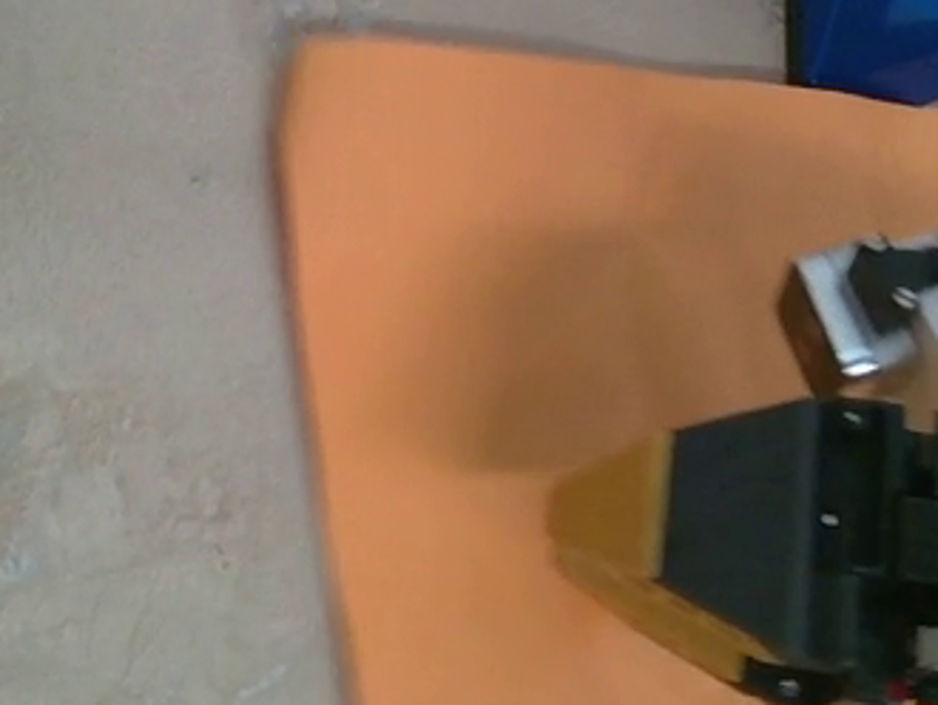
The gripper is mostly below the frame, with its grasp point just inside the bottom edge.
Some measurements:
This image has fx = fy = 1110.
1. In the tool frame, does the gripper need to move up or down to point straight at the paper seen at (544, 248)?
down
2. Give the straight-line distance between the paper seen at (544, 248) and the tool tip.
267 mm
